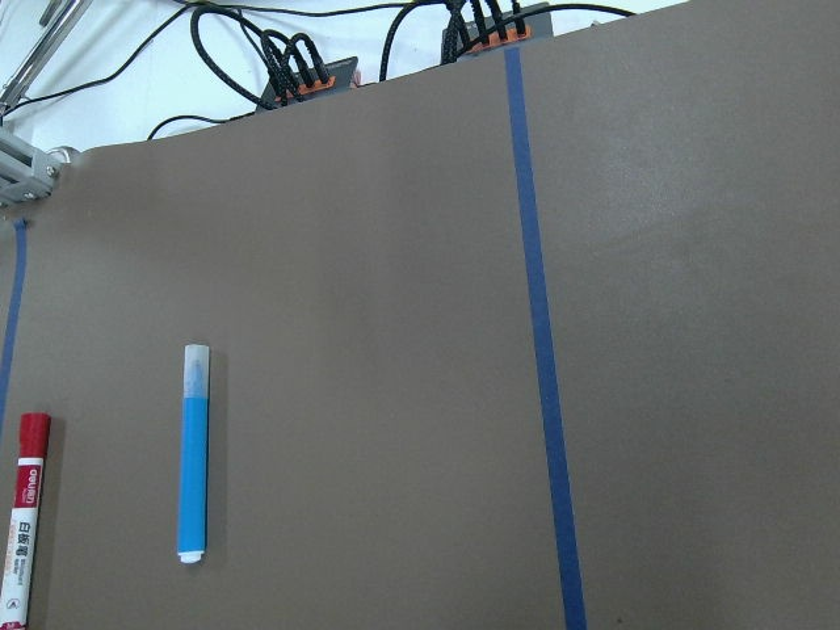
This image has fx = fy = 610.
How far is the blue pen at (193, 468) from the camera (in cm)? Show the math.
Actual size ≈ 13.3 cm
Opposite edges: (191, 562), (196, 346)
Apparent size = √((196 − 191)² + (562 − 346)²) = 216 px
Depth = focal length × actual size ÷ apparent size = 610 × 13.3 ÷ 216 = 37.6 cm
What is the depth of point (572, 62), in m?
0.387
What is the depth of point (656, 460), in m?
0.309
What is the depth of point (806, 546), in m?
0.280
